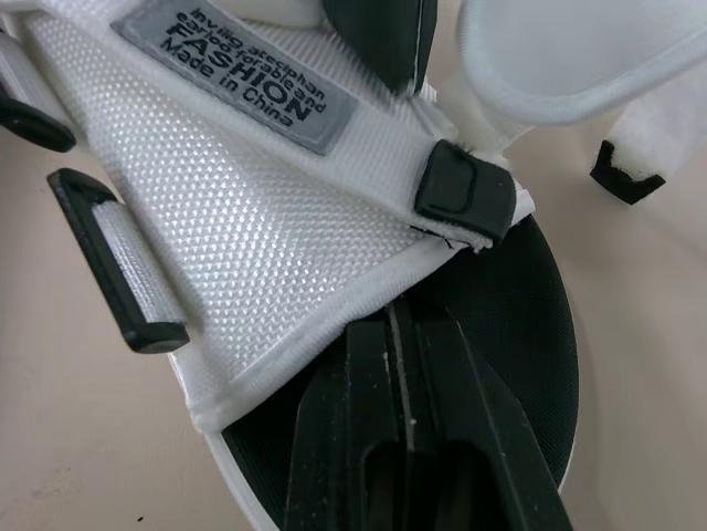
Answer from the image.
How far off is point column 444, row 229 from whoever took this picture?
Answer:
Approximately 3.2 inches.
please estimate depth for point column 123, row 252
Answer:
Approximately 2.9 inches.
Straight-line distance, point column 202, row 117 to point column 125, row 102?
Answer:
Approximately 0.6 inches.
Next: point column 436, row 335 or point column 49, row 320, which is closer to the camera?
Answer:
Point column 436, row 335.
